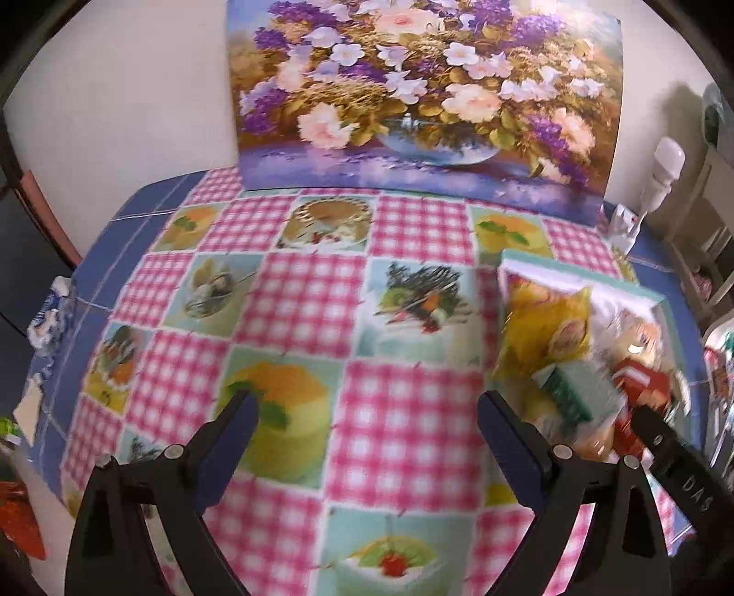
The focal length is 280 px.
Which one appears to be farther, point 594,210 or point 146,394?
point 594,210

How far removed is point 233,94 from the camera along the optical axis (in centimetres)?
29.4

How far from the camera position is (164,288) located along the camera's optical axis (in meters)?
0.309

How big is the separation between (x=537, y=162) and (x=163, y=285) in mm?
546

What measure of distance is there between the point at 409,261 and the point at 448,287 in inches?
2.06

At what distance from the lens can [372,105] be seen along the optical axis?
29.6 cm

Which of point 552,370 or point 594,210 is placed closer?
point 552,370

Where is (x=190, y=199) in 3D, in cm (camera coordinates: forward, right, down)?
(42.5, -33.2, -21.8)

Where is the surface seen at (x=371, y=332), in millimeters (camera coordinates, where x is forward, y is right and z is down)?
(259, 5, 16)

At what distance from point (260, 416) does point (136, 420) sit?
160mm

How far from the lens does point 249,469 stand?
0.195 m

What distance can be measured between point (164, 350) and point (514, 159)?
19.81 inches

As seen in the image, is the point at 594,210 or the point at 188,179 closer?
the point at 594,210

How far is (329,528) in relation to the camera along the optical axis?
0.553 feet

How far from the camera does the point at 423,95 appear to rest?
275 mm

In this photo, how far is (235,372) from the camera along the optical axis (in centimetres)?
24.3

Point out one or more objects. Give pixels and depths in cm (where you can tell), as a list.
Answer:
- pink checked tablecloth (298, 312): 27.6 cm
- flower painting (427, 92): 27.1 cm
- tray (661, 298)
- yellow packet (542, 330): 17.3 cm

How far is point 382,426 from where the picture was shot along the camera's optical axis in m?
0.213
